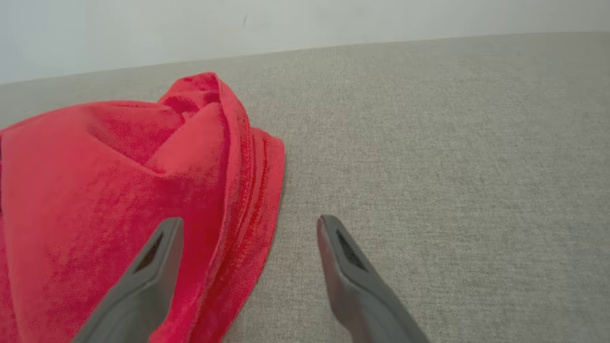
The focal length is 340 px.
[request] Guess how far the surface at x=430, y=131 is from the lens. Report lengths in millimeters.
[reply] Close to 232 mm.
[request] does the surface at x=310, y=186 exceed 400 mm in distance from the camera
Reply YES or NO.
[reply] NO
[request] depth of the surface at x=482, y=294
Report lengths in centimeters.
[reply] 14.8 cm or so.
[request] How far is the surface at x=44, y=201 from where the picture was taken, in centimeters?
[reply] I'd say 12.3 cm.
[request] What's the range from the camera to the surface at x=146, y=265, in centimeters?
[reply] The surface at x=146, y=265 sits about 8.3 cm away.
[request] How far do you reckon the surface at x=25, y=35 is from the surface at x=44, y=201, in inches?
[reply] Approximately 27.0 in.
